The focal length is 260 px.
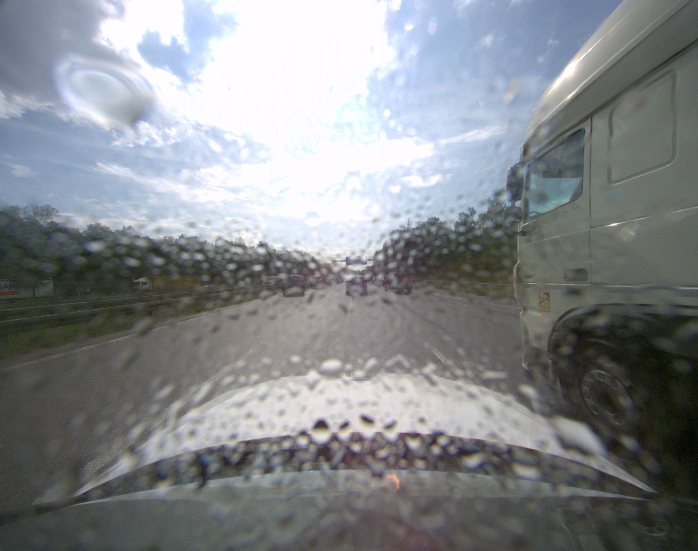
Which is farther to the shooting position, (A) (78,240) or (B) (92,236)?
(B) (92,236)

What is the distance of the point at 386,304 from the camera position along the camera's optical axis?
13.5 m

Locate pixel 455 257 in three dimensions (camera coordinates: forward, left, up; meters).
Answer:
(50.90, -19.76, 3.16)

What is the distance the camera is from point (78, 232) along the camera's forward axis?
202ft

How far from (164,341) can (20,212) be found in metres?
75.3

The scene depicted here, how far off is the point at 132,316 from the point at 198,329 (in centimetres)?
353

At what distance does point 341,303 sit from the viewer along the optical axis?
14563mm

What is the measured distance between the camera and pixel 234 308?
42.4 feet

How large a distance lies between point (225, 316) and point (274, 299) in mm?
7982

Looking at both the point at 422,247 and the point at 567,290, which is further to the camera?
the point at 422,247

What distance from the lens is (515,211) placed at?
2.86 m

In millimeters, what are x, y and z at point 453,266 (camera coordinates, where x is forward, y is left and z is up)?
(45559, -17397, 1340)

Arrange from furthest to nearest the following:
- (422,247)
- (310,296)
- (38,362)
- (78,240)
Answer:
1. (78,240)
2. (422,247)
3. (310,296)
4. (38,362)

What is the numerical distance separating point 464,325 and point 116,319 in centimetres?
1131

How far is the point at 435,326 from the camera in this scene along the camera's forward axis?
7.61m

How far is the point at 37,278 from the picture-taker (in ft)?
103

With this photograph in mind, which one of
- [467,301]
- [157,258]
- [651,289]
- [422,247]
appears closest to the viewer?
[651,289]

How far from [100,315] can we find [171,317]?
8.05 feet

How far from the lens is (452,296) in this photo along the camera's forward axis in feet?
59.6

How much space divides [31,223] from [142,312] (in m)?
61.3

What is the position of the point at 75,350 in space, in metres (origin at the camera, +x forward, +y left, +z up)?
(5.65, 6.02, -1.63)

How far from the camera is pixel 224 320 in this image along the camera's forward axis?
9.34m

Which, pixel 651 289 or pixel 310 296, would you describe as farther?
pixel 310 296
